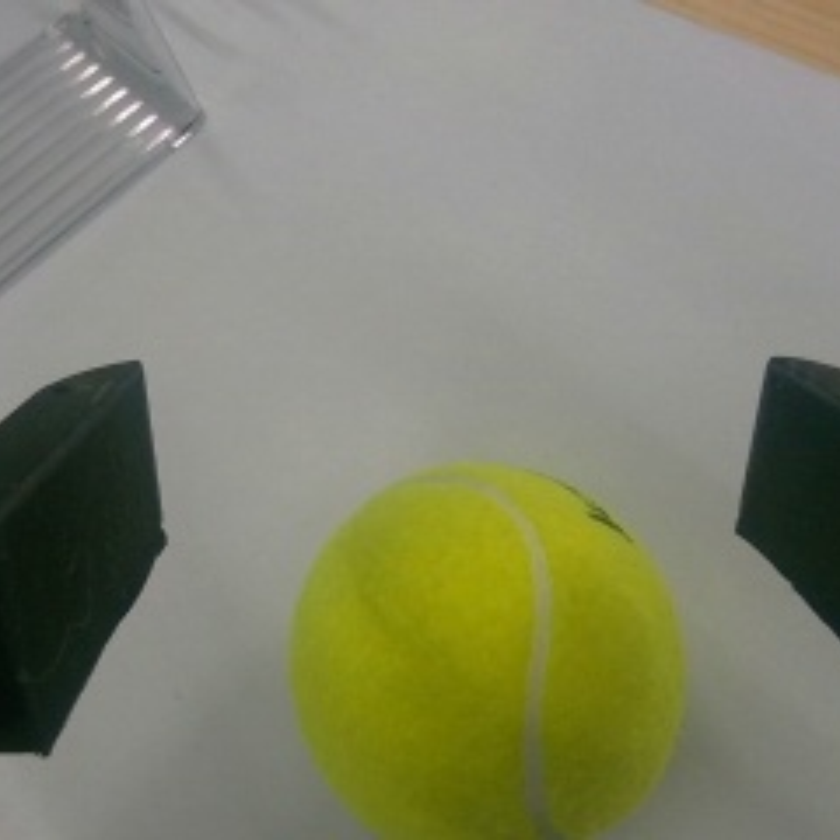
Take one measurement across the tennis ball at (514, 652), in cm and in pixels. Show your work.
True size ≈ 6.1 cm
Edges: (292, 652), (680, 652)
Size in pixels = 680 - 292 = 388 px
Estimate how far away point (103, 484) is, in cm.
8.4
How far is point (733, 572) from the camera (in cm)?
16.3
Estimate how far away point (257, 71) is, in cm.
25.9
